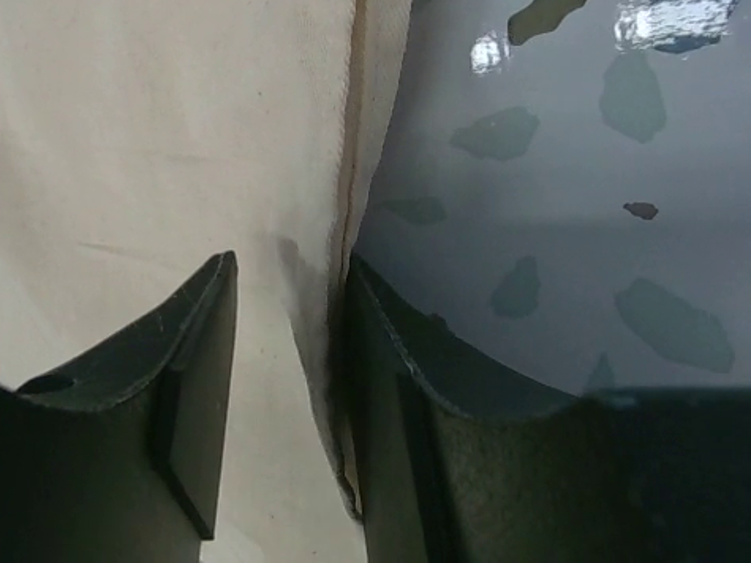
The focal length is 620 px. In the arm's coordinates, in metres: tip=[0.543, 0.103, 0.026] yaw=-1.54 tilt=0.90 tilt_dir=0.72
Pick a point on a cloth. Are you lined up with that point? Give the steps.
Cloth: pixel (87, 41)
Where the gripper would land if it went straight down: (288, 267)
Error right in the image ≈ -0.076 m
Error up in the image ≈ 0.053 m
Image right, in the arm's axes = (cos(yaw), sin(yaw)) = (cos(-1.54), sin(-1.54)) = (0.031, -1.000)
Image up, in the arm's axes = (-sin(yaw), cos(yaw)) = (1.000, 0.031)
Move = error right * image right + error up * image up = -0.076 * (0.031, -1.000) + 0.053 * (1.000, 0.031) = (0.051, 0.078) m
New position = tip + move = (0.543, 0.103) + (0.051, 0.078) = (0.594, 0.181) m
Length of the move = sqrt(0.051^2 + 0.078^2) = 0.093 m
Lined up (within 0.02 m)? 0.093 >= 0.02, so no
